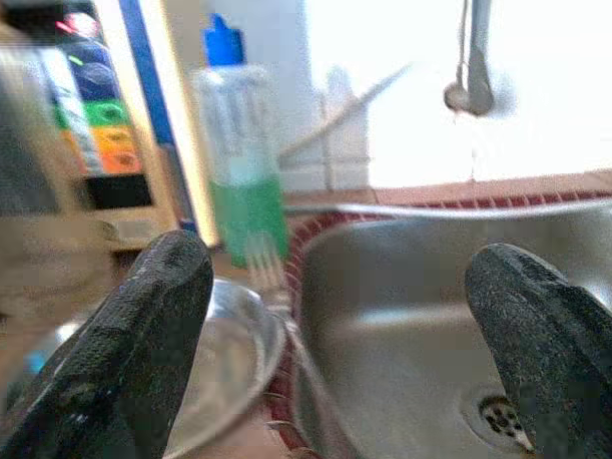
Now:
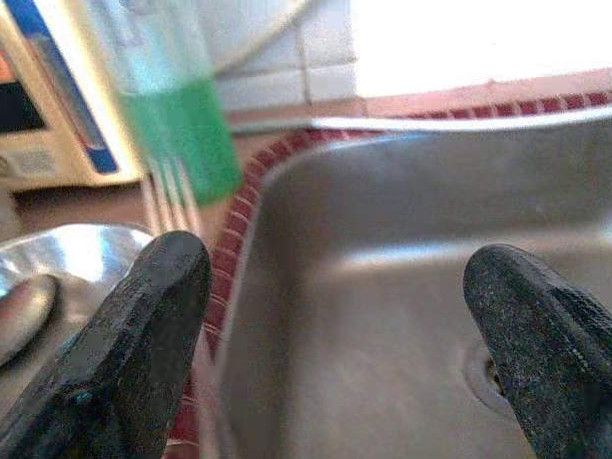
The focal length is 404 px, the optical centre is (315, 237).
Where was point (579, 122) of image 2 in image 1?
[539, 215]
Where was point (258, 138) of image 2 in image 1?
[297, 218]
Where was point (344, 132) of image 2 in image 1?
[361, 215]
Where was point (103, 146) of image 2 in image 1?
[192, 221]
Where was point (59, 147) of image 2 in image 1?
[158, 220]
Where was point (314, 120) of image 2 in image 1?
[337, 205]
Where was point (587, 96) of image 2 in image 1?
[543, 196]
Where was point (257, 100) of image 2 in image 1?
[289, 187]
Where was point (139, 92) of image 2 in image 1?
[230, 184]
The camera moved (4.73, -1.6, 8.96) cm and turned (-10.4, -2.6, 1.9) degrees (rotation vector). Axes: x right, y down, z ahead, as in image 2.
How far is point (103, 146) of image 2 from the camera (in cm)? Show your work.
In image 1: (192, 221)
Lens distortion: small
Without the rotation = (192, 221) rotated by (10.4, 2.6, -1.9) degrees = (208, 151)
Shift in x = 208 − 103 = 105 px
Pixels from centre = 208 − 315 = -107 px
Depth = (focal length × move right − pixels from centre × move ahead) ÷ shift = (404 × 4.73 − (-107) × 8.96) ÷ 105 = (1910.92 − (-958.72)) ÷ 105 = 2869.64 ÷ 105 = 27.3 cm
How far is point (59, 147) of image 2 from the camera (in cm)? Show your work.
In image 1: (158, 220)
Lens distortion: small
Without the rotation = (158, 220) rotated by (10.4, 2.6, -1.9) degrees = (174, 151)
Shift in x = 174 − 59 = 115 px
Pixels from centre = 174 − 315 = -141 px
Depth = (focal length × move right − pixels from centre × move ahead) ÷ shift = (404 × 4.73 − (-141) × 8.96) ÷ 115 = (1910.92 − (-1263.36)) ÷ 115 = 3174.28 ÷ 115 = 27.6 cm
